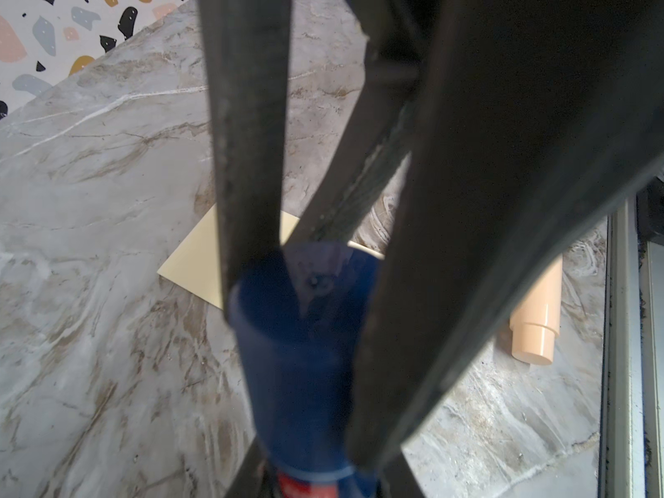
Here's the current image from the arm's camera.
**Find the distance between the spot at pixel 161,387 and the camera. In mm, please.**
approximately 208 millimetres

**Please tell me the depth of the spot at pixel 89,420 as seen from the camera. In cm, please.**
approximately 19.6 centimetres

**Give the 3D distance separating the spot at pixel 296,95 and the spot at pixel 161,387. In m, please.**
approximately 0.356 metres

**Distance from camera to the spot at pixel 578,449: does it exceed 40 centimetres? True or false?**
false

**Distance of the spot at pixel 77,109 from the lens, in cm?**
approximately 37.5 centimetres

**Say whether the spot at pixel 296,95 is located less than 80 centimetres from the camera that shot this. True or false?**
true

